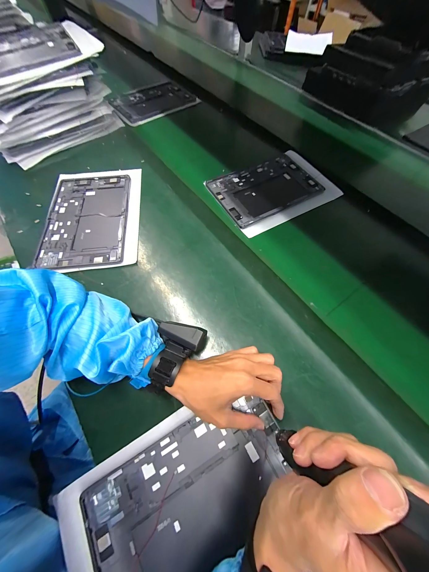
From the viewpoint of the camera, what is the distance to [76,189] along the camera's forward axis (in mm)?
454

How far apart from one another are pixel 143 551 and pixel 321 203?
64.9cm

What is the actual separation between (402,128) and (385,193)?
0.415 meters

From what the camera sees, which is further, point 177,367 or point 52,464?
point 52,464

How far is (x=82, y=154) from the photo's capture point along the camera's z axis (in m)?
0.519

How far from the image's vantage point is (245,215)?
42.4cm

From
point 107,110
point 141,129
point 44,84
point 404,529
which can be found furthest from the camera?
point 141,129

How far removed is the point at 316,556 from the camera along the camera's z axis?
0.381 ft

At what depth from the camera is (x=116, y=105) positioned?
0.643 metres

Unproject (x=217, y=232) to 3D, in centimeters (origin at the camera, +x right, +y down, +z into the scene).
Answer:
(0.6, -11.5, 40.0)

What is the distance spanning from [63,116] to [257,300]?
671 mm

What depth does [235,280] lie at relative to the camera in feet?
1.146

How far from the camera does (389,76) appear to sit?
547mm

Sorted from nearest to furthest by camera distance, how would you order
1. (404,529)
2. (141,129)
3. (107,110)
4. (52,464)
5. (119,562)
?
(404,529) < (119,562) < (52,464) < (107,110) < (141,129)

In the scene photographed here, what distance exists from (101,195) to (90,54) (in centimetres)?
32.1

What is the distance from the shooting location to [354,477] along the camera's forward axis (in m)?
0.109

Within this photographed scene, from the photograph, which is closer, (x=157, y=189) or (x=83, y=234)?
(x=83, y=234)

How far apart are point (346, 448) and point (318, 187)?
52.2 centimetres

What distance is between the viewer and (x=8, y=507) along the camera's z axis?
17.2 cm

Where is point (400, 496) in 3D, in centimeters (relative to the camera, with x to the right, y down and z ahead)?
(9.5, 10.7, 9.5)

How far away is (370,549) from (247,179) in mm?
563

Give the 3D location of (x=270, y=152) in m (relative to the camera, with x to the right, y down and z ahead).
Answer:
(0.171, -0.409, 0.574)
